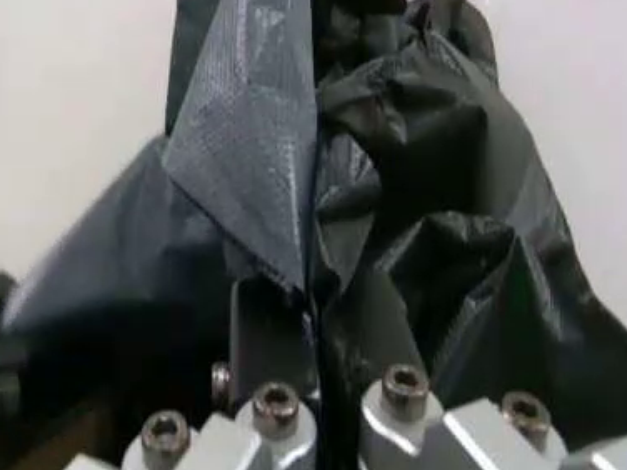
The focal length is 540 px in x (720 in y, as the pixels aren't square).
What depth does the camera see the spot at (596, 139) at? Roughly is fine. It's roughly 341mm from the lens.
delta depth the spot at (24, 199) vs the spot at (295, 150)? Roughly is fine. Around 244mm, I think.
depth from camera for the spot at (247, 177)
Roughly is fine. I'd say 107mm.
Of the two, the spot at (264, 215) and the spot at (599, 99), which is closest to the camera? That would be the spot at (264, 215).
Distance between the spot at (596, 139) and the spot at (295, 150) please
Roughly is fine. I get 289mm.
Work out how far the spot at (546, 142) is from the camera's viewpoint. Roughly is fine. Roughly 341mm from the viewpoint.
